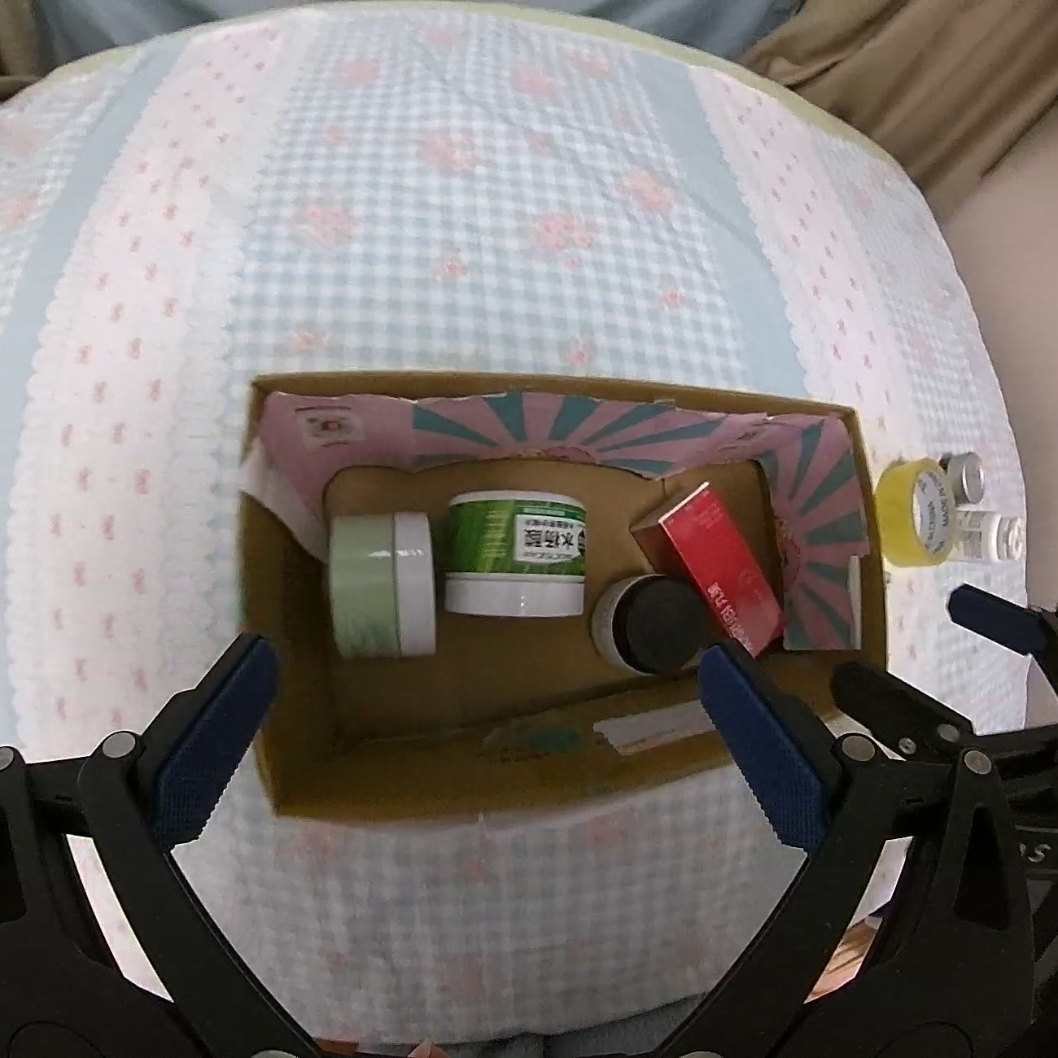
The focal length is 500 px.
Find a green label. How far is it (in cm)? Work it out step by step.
Location: (529, 538)
Endpoints: (447, 535), (584, 539)
Apparent size = √((584 - 447)² + (539 - 535)²) = 137 px
Actual size ≈ 6.3 cm
Depth = focal length × actual size / apparent size = 500 × 6.3 / 137 = 23.0 cm
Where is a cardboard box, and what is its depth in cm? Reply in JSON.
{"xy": [488, 725], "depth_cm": 25.0}
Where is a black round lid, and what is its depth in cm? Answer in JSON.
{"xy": [660, 622], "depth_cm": 24.3}
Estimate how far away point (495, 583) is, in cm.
21.5
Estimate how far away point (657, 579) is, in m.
0.248
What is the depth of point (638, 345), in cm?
31.2
